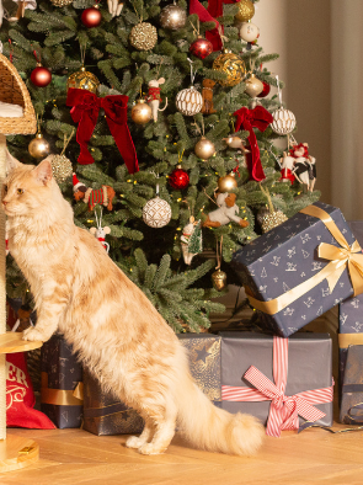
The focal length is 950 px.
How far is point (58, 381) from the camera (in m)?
3.027
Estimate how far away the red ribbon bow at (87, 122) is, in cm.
303.3
